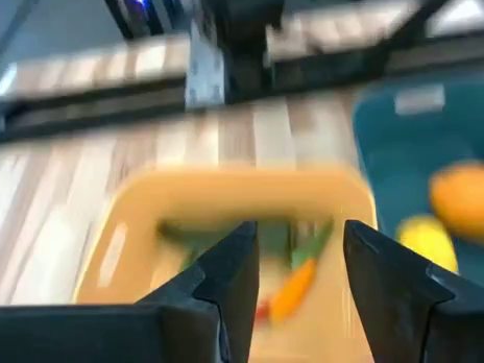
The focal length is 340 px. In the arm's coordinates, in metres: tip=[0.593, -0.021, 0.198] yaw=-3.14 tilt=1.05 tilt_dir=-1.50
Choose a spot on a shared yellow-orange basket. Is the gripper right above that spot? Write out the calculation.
Shared yellow-orange basket: at (132, 222)
Going straight down, the gripper lands: below the image
Error right in the image ≈ -0.145 m
Error up in the image ≈ 0.100 m
Image right, in the arm's axes = (cos(yaw), sin(yaw)) = (cos(-3.14), sin(-3.14)) = (-1.000, -0.002)
Image up, in the arm's axes = (-sin(yaw), cos(yaw)) = (0.002, -1.000)
Move = error right × image right + error up × image up = -0.145 × (-1.000, -0.002) + 0.100 × (0.002, -1.000) = (0.145, -0.100) m
Target = tip + move = (0.593, -0.021) + (0.145, -0.100) = (0.738, -0.121) m
Length of the move = √(0.145² + (-0.100)²) = 0.176 m
Lined up (within 0.02 m)? 0.176 ≥ 0.02, so no
